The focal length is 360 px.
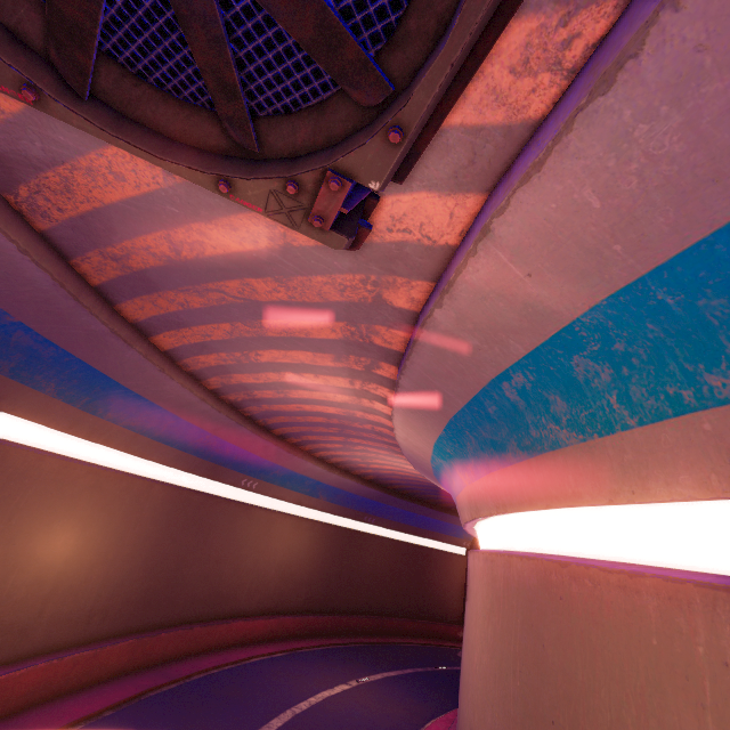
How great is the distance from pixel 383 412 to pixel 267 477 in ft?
44.4

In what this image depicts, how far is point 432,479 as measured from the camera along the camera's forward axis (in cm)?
1802

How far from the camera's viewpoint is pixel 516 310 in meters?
5.12

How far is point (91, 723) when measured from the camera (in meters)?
12.3

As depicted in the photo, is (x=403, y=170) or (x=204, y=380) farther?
(x=204, y=380)

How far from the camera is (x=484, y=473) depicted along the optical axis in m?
8.88

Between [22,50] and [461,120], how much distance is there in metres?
4.69

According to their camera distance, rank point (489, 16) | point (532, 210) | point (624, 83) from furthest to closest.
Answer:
point (532, 210) > point (624, 83) > point (489, 16)

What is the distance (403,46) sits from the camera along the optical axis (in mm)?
3348

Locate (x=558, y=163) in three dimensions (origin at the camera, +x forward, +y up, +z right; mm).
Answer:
(3525, 1944, 1867)

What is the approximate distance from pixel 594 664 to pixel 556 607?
1.07 metres

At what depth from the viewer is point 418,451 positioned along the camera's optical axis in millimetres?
13555

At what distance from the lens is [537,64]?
3432 mm

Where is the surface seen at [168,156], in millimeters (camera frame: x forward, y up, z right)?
(4379, 2497, -2361)

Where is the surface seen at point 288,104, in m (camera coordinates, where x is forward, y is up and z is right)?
(4.14, 2.96, -0.87)

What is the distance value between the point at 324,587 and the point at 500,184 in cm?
3212

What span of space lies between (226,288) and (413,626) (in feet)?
121

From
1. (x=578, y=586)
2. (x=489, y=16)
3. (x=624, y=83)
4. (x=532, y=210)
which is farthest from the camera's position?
(x=578, y=586)

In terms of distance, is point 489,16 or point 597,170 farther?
point 597,170

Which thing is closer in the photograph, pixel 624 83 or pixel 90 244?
pixel 624 83

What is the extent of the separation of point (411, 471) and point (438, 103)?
23.9 meters

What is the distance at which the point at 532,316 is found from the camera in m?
5.02

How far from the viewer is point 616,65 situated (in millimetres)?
2834
